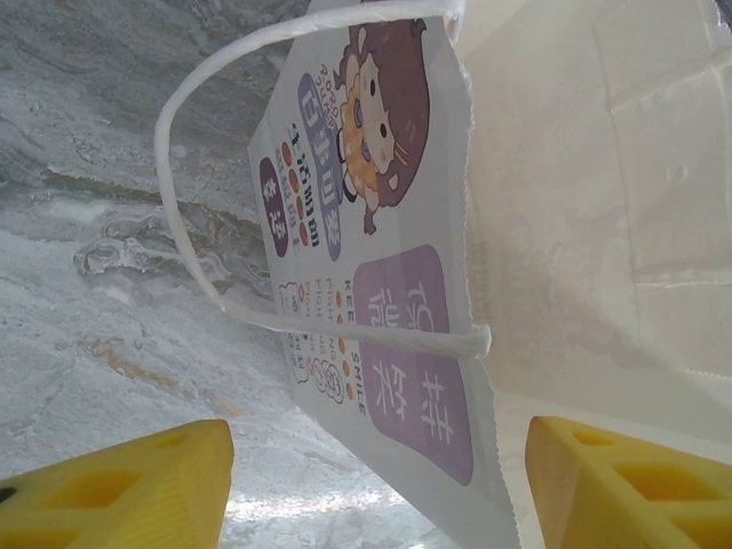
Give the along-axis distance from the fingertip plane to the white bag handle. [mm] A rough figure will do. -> roughly 13 mm
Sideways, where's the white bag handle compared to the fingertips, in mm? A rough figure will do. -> 18 mm to the right
